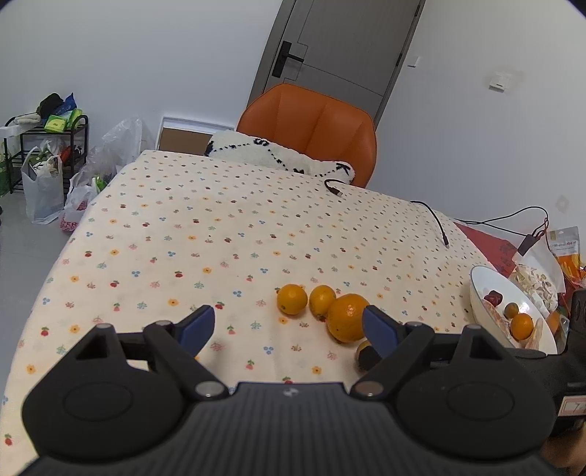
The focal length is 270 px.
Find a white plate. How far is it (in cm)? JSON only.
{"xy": [485, 280], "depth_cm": 35.2}
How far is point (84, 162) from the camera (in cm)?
133.4
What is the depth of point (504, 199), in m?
0.853
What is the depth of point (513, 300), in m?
0.342
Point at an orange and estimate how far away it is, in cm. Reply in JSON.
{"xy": [344, 313], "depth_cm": 20.2}
